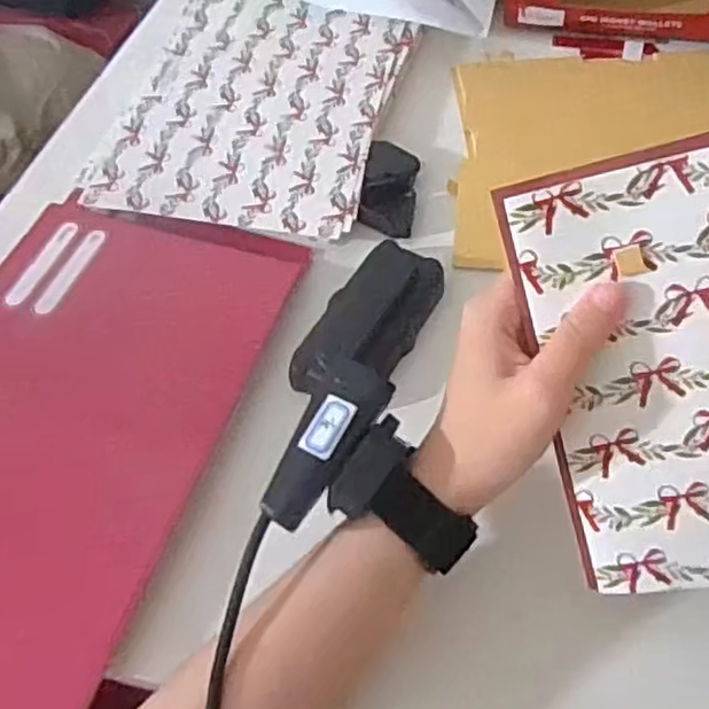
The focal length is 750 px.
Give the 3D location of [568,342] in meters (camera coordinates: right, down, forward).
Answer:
(0.084, -0.006, 0.287)

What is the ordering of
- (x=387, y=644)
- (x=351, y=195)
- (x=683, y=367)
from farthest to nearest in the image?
(x=351, y=195)
(x=387, y=644)
(x=683, y=367)

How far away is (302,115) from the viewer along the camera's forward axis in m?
0.52

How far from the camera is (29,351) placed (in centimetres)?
44.0

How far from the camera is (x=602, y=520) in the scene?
0.32 metres

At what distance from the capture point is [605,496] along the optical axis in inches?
12.44

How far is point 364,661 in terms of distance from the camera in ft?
1.13

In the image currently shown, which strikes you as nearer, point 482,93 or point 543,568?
point 543,568

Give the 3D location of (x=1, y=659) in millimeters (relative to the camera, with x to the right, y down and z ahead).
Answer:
(-157, 133, 375)

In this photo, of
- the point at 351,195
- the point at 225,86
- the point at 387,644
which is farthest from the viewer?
the point at 225,86

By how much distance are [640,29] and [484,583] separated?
0.44 metres

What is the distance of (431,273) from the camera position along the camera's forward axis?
1.452 feet

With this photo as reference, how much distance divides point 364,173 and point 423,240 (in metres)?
0.06

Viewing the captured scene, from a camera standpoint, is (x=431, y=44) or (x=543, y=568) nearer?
(x=543, y=568)

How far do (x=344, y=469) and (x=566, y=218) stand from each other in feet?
0.43

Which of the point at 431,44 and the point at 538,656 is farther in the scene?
the point at 431,44

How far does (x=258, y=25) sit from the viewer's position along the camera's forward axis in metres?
0.57

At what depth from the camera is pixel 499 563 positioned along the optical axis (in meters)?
0.37

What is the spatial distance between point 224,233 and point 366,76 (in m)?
0.17

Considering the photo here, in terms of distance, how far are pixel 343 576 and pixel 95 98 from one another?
0.40 meters

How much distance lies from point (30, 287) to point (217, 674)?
0.858 ft

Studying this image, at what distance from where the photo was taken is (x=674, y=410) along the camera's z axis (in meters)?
0.30

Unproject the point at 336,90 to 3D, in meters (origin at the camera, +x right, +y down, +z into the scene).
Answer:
(-0.012, -0.195, 0.526)
